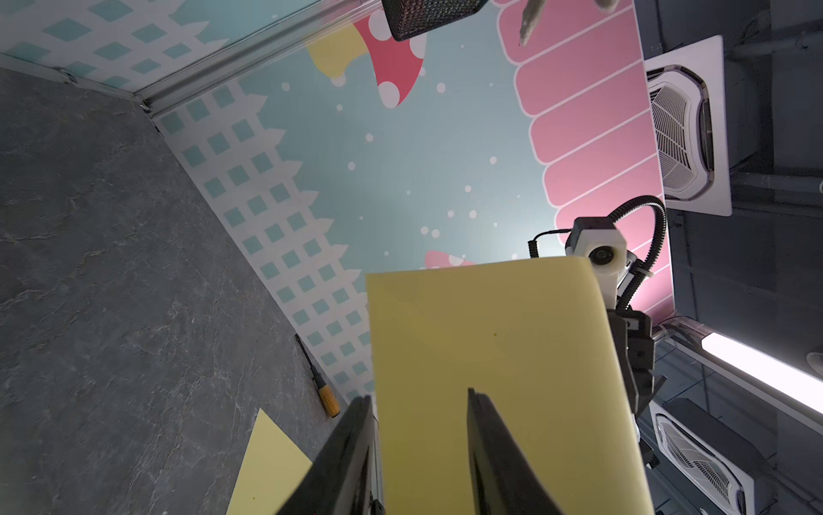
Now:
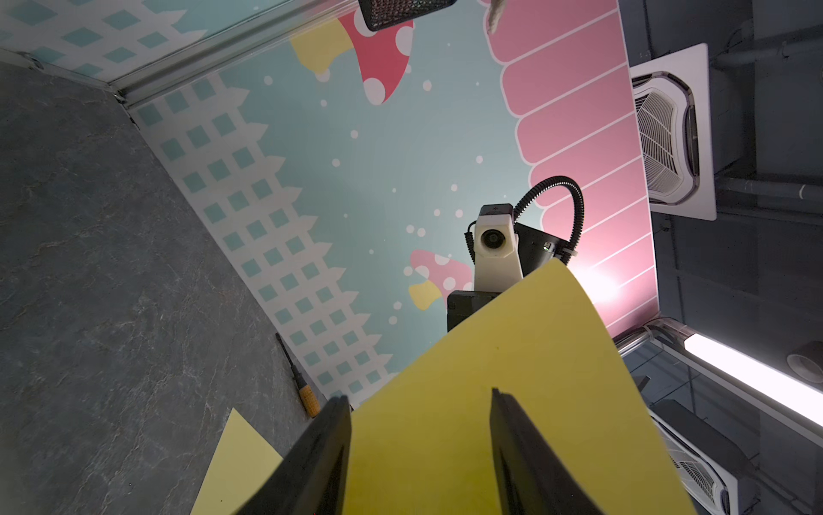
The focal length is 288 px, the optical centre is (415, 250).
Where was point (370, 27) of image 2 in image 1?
[397, 37]
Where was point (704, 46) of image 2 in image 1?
[718, 38]
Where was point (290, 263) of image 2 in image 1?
[307, 265]
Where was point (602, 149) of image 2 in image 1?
[616, 147]
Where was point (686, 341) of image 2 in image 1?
[703, 340]
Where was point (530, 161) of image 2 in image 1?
[544, 160]
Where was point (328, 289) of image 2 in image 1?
[344, 290]
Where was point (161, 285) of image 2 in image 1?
[191, 289]
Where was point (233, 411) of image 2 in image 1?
[260, 411]
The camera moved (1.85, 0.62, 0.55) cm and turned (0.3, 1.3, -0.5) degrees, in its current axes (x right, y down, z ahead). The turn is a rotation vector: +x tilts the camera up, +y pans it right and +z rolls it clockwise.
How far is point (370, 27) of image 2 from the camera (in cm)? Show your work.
Match in image 1: (397, 37)
Lens distortion: small, but non-square pixels can throw off triangulation
Estimated depth ~ 25.1 cm
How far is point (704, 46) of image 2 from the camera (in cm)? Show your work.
Match in image 1: (718, 38)
Lens distortion: small, but non-square pixels can throw off triangulation
Estimated depth ~ 141.8 cm
